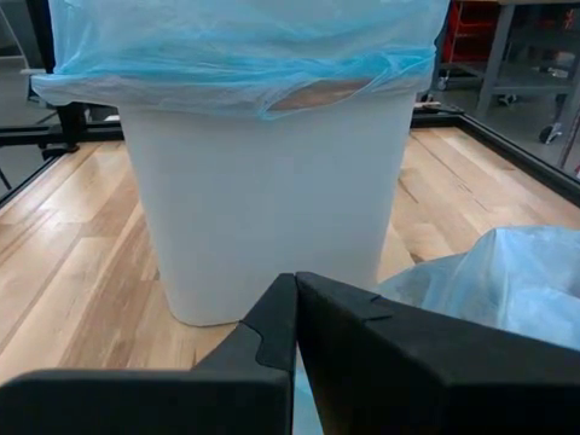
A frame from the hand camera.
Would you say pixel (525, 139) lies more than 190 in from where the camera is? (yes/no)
No.
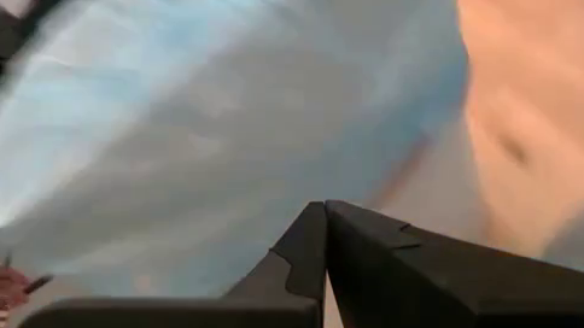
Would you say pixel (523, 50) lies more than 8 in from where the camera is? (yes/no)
Yes.
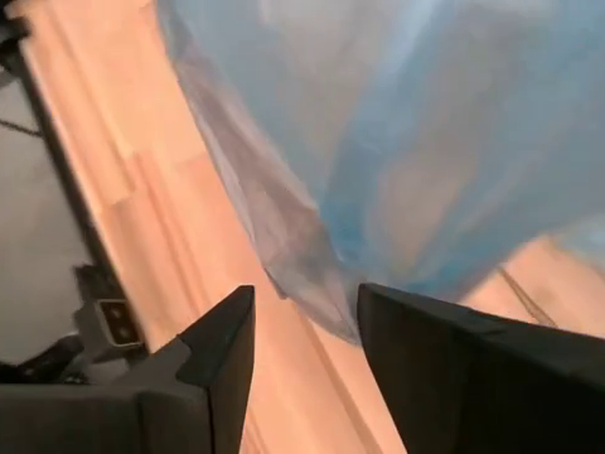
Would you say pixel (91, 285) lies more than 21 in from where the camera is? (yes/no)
No.
